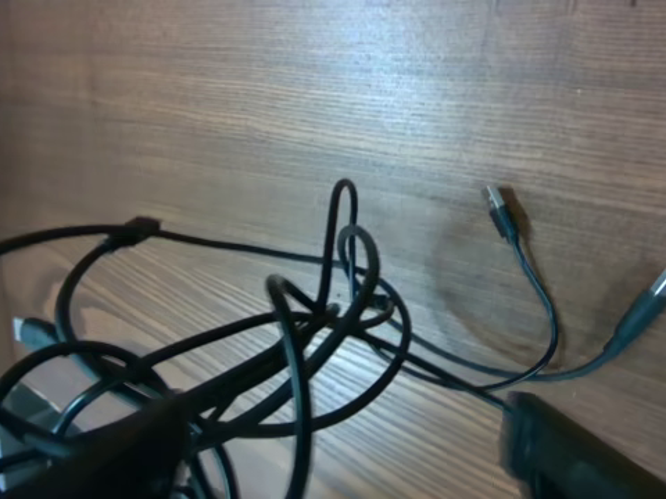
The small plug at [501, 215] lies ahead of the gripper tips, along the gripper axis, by 152mm.
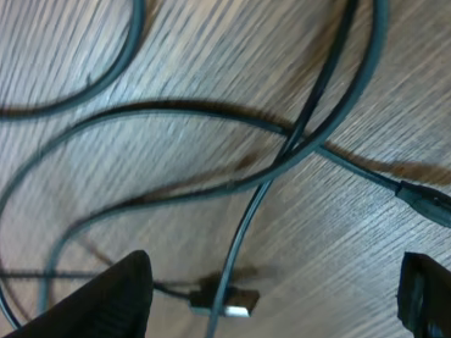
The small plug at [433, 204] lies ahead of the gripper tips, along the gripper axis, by 39mm.
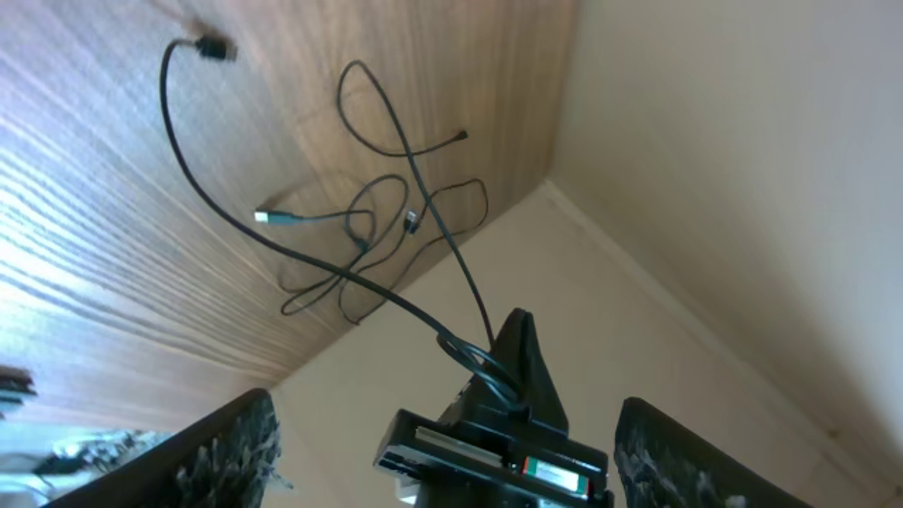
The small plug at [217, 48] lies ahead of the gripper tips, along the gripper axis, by 298mm.
